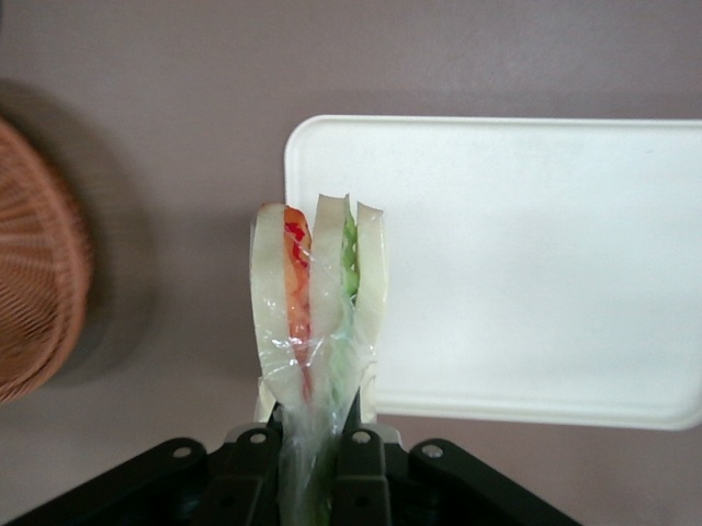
How far away does the surface at column 158, row 47 sit from the point where this was shot?
Answer:
approximately 33.2 cm
The surface at column 100, row 179 and the tray at column 528, row 263: distance?
Answer:
approximately 37.5 cm
Give the depth of the tray at column 528, row 263 relative to the camera.
Answer:
approximately 36.0 cm
please estimate depth for the surface at column 466, row 372
Answer:
approximately 39.4 cm
Which is closest to the camera between the surface at column 380, row 19 and the surface at column 126, row 340?
Answer:
the surface at column 380, row 19
quick q: the surface at column 70, row 397 farther from cam than the surface at column 100, row 179? Answer yes or no.
Answer:
yes
I'd like the distance from the camera to the surface at column 478, row 190.
Answer:
approximately 34.5 cm
How much distance lies between the surface at column 478, row 190 and the surface at column 466, row 372, point to point?
Answer:
approximately 16.7 cm
